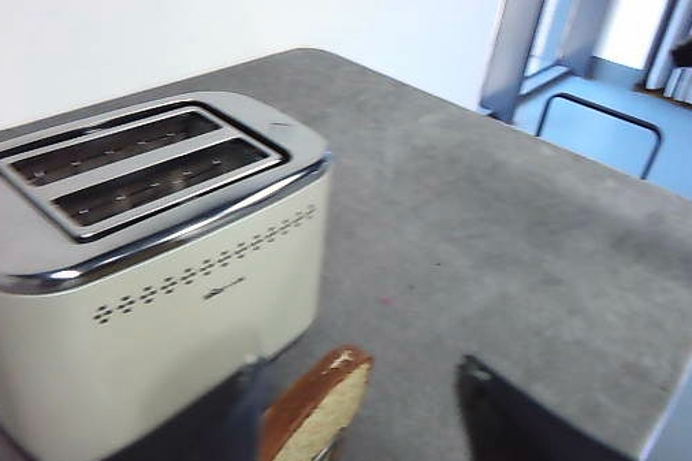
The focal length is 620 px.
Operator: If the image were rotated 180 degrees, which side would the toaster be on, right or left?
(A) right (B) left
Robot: A
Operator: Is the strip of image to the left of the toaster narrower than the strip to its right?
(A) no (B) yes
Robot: B
